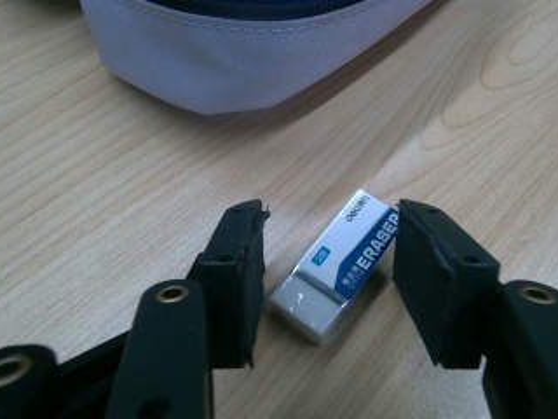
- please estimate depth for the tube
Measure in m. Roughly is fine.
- This image doesn't seem to have a tube in it.
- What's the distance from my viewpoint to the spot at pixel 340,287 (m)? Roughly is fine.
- 0.10 m
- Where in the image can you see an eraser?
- 337,262
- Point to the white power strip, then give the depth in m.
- I can't spot any white power strip.
